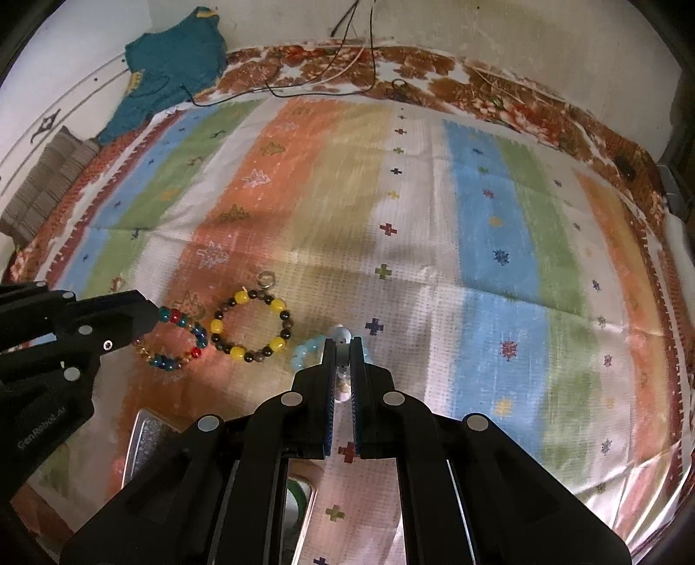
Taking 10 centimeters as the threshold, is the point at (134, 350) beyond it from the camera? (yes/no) Yes
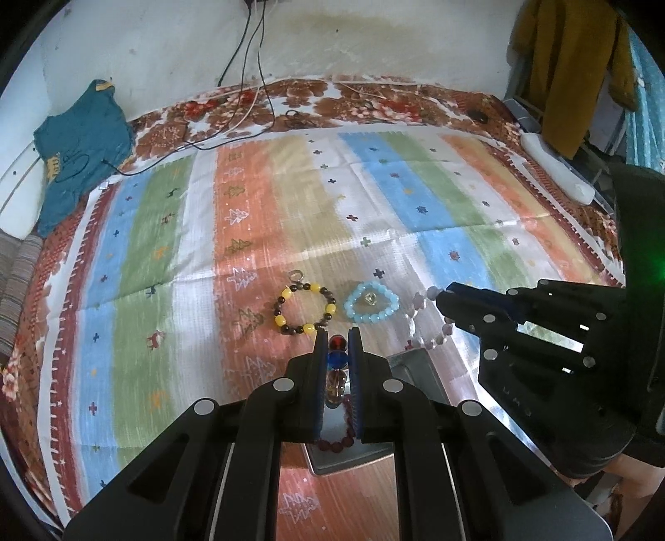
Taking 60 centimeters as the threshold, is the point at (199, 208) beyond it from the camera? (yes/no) No
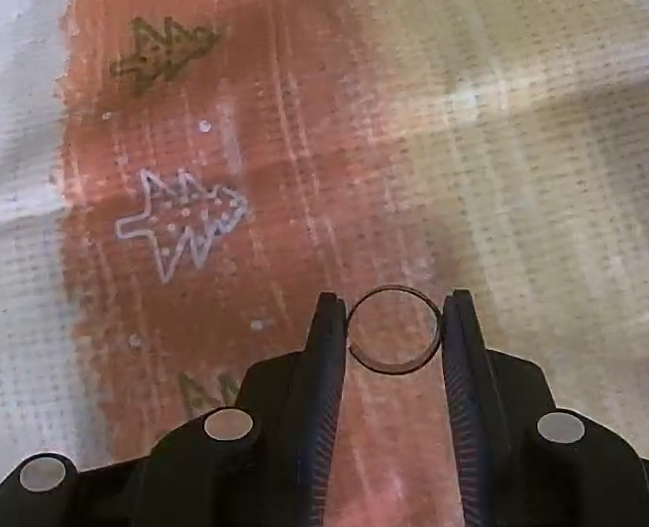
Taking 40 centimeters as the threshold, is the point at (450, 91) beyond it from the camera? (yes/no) No
